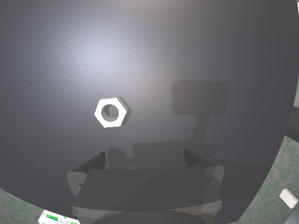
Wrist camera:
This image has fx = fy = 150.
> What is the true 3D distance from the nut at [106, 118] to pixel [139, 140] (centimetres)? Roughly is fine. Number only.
5
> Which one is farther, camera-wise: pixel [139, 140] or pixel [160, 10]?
pixel [139, 140]
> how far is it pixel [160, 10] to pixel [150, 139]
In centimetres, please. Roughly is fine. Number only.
16
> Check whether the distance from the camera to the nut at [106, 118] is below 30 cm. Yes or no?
yes
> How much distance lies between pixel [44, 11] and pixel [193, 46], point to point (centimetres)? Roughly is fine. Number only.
21
